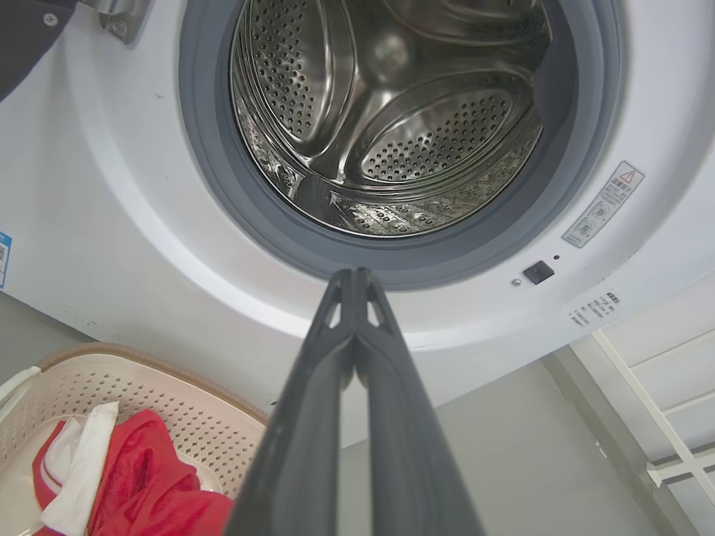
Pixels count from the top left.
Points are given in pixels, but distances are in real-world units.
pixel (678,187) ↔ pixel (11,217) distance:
64 cm
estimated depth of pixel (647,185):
30 cm
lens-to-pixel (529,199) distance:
33 cm
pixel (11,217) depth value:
37 cm
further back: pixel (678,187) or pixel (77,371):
Pixel (77,371)
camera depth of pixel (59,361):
36 cm
